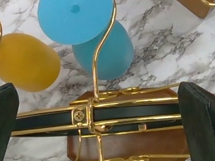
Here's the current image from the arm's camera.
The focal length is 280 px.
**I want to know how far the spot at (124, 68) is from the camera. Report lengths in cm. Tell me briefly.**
Relative to the camera, the spot at (124, 68) sits at a depth of 38.9 centimetres.

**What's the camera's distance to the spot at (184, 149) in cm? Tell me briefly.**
The spot at (184, 149) appears at a camera distance of 46.6 centimetres.

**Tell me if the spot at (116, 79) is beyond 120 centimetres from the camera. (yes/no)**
No

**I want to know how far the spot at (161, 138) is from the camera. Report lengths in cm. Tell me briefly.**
Relative to the camera, the spot at (161, 138) sits at a depth of 47.3 centimetres.

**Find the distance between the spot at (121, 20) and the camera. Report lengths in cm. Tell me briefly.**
From the lens, the spot at (121, 20) is about 53.9 centimetres away.

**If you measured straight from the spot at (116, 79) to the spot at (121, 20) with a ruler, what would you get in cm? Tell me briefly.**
The distance separating the spot at (116, 79) and the spot at (121, 20) is roughly 12.0 centimetres.

